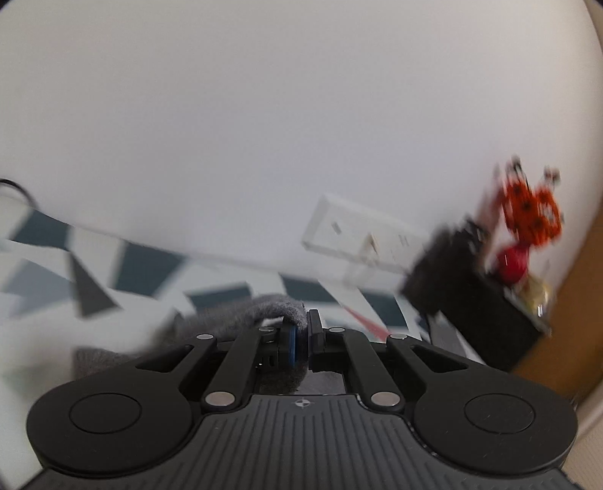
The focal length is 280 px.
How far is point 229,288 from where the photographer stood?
40.1 cm

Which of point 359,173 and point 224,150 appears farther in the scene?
point 359,173

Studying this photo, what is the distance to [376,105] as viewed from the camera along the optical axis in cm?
40.9

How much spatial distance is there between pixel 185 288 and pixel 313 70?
1.165 ft

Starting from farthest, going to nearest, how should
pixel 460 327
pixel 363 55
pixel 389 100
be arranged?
1. pixel 460 327
2. pixel 389 100
3. pixel 363 55

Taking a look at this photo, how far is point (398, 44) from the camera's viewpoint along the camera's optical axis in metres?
0.359

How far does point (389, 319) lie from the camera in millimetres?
526

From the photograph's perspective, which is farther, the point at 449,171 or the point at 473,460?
the point at 449,171

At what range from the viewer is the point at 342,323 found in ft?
1.464

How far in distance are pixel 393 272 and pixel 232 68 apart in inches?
20.47

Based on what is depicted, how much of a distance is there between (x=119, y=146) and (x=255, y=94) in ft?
0.668

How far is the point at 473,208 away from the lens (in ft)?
2.035

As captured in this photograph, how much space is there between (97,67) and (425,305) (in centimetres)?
76.1

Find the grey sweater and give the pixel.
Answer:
(263, 311)

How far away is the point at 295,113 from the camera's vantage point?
1.243 feet

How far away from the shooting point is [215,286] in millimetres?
387

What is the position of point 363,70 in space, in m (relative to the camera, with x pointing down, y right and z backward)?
(-0.271, 0.097, -0.371)

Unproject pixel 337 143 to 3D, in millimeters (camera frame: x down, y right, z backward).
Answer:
(-160, 57, -425)
